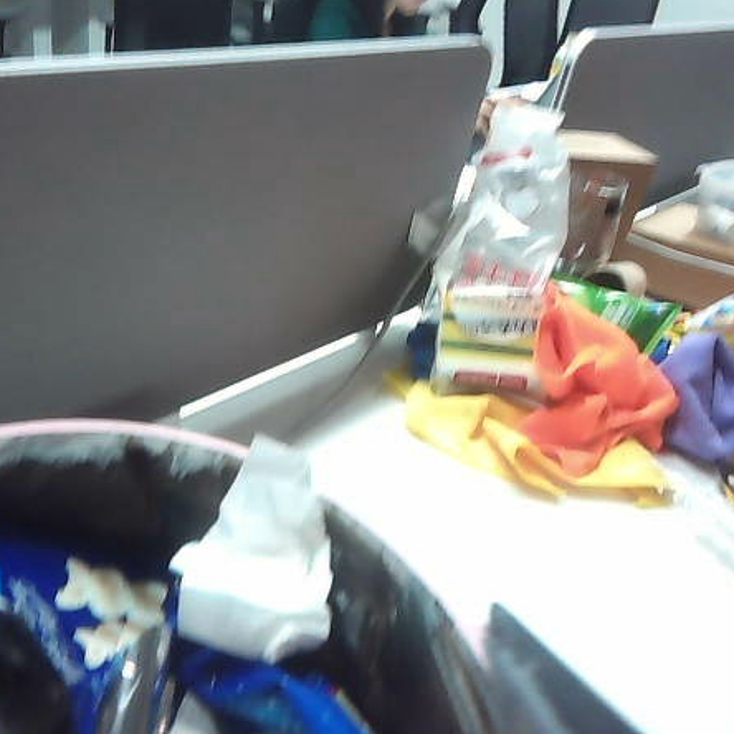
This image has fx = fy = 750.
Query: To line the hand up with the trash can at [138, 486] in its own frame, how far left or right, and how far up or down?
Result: Move the gripper 0.040 m left and 0.108 m down.
